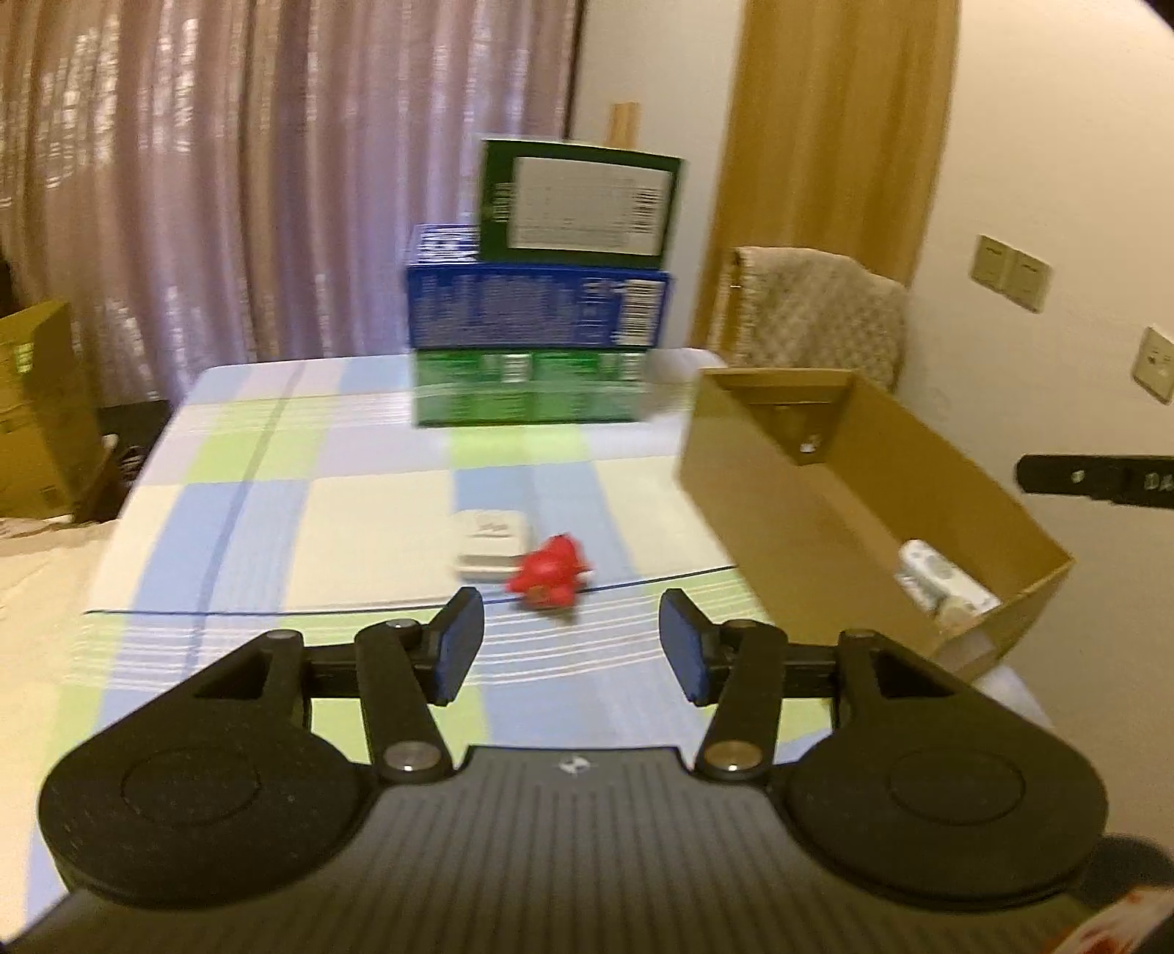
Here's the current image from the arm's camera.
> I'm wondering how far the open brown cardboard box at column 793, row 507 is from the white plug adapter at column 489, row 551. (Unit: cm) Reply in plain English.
I'd say 23.5 centimeters.
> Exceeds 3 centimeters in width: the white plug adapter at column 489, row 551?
yep
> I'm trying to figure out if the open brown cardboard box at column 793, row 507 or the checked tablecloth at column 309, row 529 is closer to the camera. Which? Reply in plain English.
The open brown cardboard box, by the look of it.
